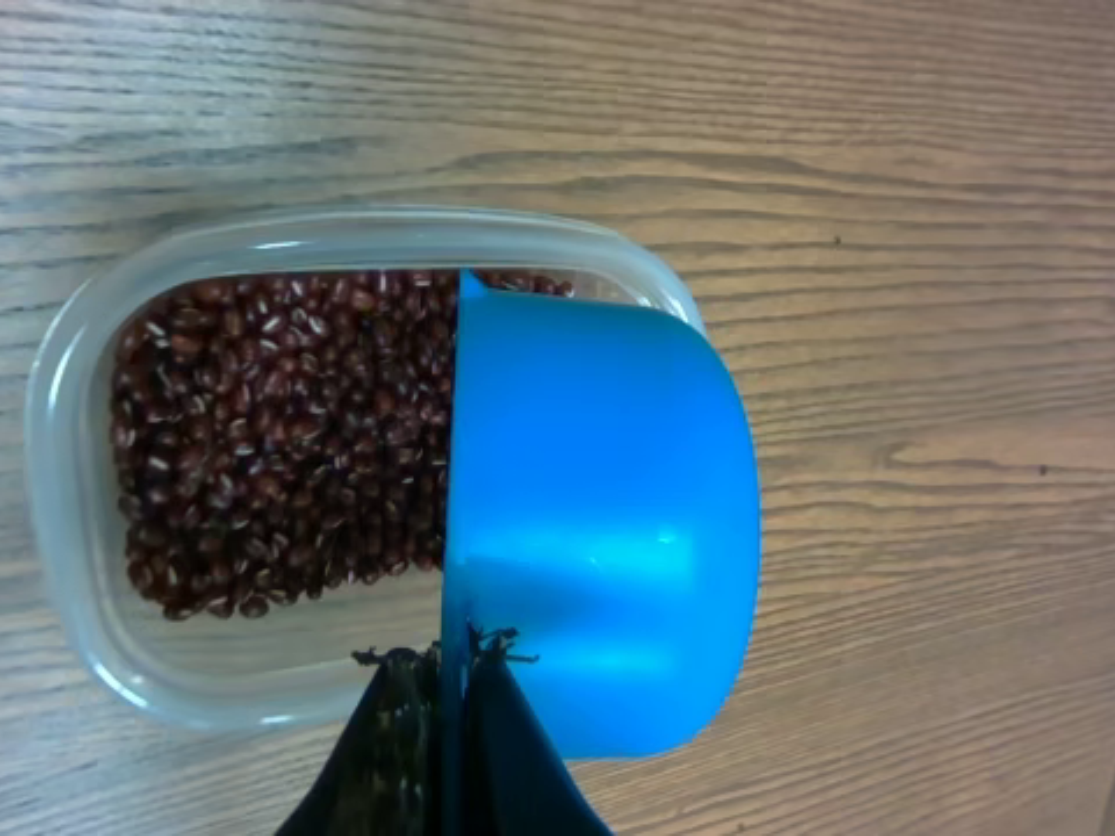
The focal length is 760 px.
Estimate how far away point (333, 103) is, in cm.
21.6
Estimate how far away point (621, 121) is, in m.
0.250
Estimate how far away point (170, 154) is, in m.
0.205
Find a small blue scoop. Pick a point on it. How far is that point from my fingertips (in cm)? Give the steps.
Where the fingertips would meet: at (461, 690), depth ≈ 9.5 cm
Small blue scoop: at (600, 560), depth ≈ 9.8 cm
Ahead = object depth − fingertip depth = 9.8 − 9.5 = 0.3 cm
Right of the fingertips ≈ 1.8 cm
Down from the fingertips ≈ -1.6 cm
Straight-line distance = √(ahead² + right² + down²) = √(0.3² + 1.8² + (-1.6)²) = 2.4 cm
